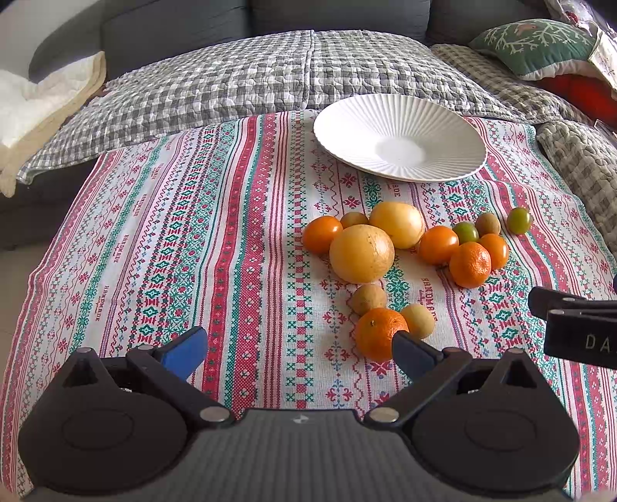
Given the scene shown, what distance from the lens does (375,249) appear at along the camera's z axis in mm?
204

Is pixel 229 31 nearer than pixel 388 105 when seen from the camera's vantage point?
No

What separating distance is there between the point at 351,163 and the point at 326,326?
0.156 m

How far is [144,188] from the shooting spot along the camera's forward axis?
0.346m

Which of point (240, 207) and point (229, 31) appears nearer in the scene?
point (240, 207)

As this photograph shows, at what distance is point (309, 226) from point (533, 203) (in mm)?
282

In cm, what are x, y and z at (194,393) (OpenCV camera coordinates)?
(-2.9, 3.5, 7.0)

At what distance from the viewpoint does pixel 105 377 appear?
0.220ft

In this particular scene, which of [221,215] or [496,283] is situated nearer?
[496,283]

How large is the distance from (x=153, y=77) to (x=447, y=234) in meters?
0.812

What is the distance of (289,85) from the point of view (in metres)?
0.390

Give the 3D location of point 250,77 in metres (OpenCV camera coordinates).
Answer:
(-0.083, -0.308, 0.398)

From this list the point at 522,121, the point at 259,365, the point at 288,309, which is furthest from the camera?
the point at 522,121

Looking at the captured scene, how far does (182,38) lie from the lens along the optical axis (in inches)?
26.45

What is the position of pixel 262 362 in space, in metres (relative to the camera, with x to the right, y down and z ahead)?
(-0.027, 0.072, 0.201)

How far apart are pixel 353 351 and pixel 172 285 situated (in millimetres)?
169

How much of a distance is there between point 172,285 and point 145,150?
314mm

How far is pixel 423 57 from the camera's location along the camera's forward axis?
1.589 ft

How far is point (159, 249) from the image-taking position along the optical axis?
0.917ft

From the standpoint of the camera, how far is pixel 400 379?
184 mm

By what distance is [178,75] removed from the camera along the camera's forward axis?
448 millimetres

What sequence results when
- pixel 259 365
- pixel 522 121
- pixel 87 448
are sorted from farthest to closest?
pixel 522 121 → pixel 259 365 → pixel 87 448

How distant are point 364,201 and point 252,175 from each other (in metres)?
0.131
